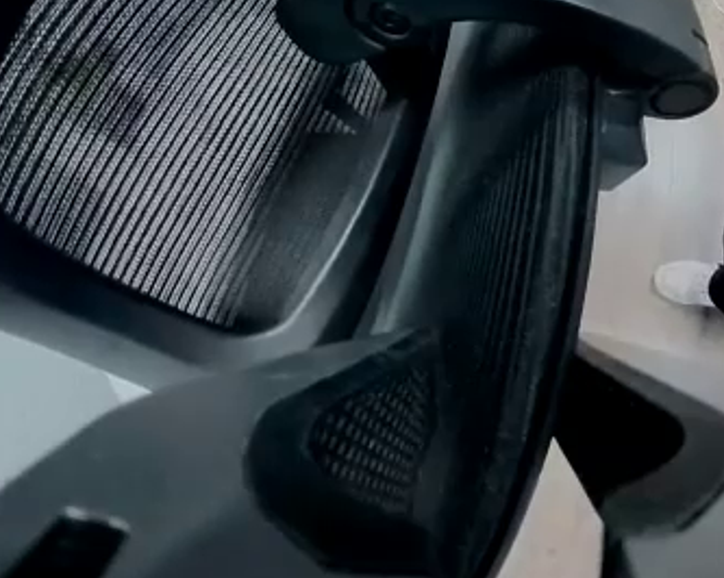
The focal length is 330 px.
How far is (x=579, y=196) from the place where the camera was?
2.90 inches

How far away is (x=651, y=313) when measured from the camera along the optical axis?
60.5cm

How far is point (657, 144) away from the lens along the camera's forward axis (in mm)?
575

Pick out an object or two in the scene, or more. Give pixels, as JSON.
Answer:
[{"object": "backrest", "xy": [505, 259]}]

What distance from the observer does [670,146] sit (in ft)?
1.813

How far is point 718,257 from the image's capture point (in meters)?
0.495

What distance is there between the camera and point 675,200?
0.556 metres

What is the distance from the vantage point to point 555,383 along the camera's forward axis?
7.6 cm

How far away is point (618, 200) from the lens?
0.646m

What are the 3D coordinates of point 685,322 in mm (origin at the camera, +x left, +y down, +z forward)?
(-731, 146, 552)
